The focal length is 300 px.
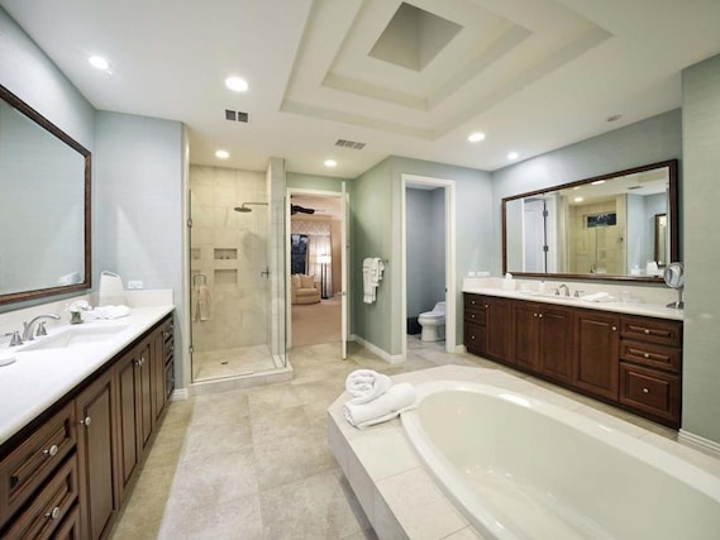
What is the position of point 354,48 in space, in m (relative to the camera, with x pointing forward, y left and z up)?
(2.11, 0.04, 1.57)

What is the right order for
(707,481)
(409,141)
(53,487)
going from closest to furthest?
(53,487) → (707,481) → (409,141)

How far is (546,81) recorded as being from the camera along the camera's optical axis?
7.28ft

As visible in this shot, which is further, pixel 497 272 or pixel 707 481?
pixel 497 272

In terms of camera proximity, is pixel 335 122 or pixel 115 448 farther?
pixel 335 122

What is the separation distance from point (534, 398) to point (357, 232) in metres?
3.44

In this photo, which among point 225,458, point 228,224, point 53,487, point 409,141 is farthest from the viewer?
point 228,224

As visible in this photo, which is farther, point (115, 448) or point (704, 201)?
point (704, 201)

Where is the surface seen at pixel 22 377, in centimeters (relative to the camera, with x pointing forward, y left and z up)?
(107, 124, -39)

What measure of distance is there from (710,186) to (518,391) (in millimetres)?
1833

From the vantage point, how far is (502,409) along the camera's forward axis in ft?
6.02

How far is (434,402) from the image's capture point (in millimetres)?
1879

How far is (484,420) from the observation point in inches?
74.4

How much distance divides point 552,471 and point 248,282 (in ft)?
12.5

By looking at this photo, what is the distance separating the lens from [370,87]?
259 cm

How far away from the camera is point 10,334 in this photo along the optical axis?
4.82 feet

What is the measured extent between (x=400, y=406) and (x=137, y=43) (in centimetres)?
264

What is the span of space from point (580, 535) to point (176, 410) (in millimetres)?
2880

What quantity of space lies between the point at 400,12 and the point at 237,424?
3.39 meters

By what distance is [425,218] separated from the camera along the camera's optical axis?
5.55m

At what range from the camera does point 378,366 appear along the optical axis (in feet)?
12.1

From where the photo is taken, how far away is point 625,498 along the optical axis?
1.34 m

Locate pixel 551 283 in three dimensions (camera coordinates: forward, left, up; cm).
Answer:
(361, -228, -17)
